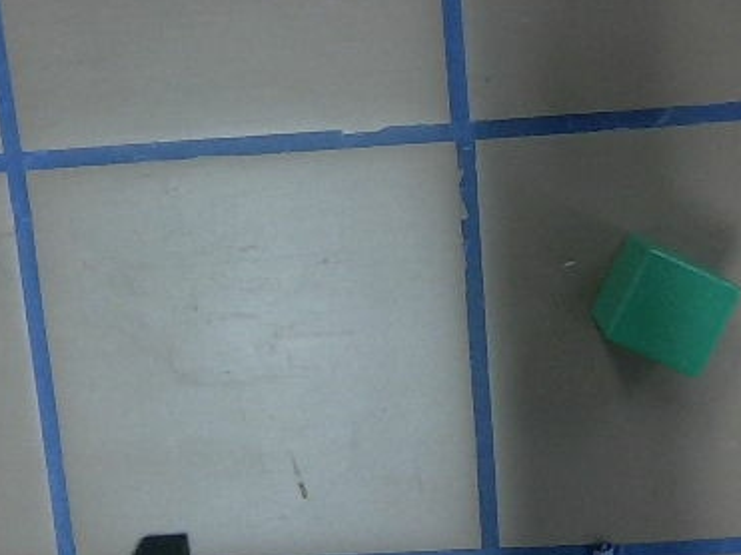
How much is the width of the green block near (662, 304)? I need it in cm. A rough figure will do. 6
